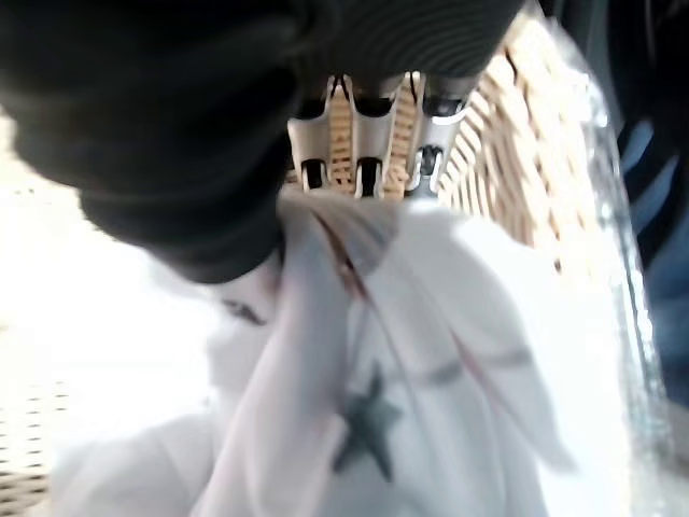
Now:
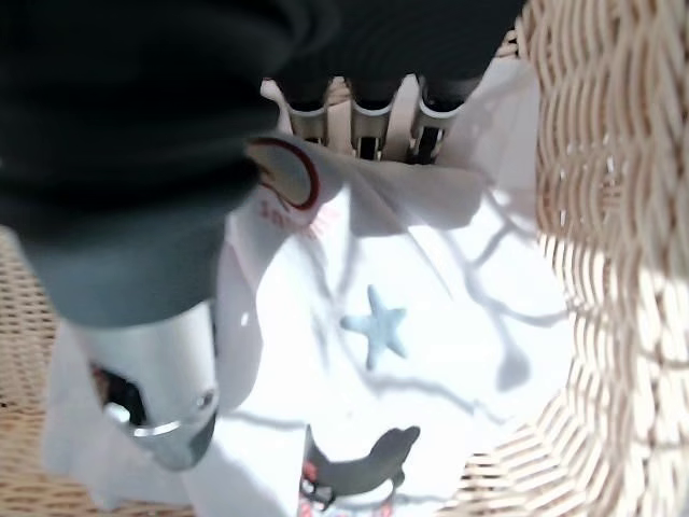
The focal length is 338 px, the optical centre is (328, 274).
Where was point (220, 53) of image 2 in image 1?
on the gripper
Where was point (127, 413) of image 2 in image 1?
moved
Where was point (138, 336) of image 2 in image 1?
moved
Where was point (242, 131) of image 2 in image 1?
on the gripper
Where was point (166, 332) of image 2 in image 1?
moved
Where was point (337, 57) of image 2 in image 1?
on the gripper
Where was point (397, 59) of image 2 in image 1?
on the gripper
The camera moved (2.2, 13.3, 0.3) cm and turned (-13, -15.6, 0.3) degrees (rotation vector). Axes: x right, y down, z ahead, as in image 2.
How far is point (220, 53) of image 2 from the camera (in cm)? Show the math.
In image 1: it moves with the camera, so can't triangulate
Estimated depth ≈ 4.6 cm
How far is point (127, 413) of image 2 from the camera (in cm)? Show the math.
In image 1: it moved, so can't triangulate
Estimated depth ≈ 6.8 cm
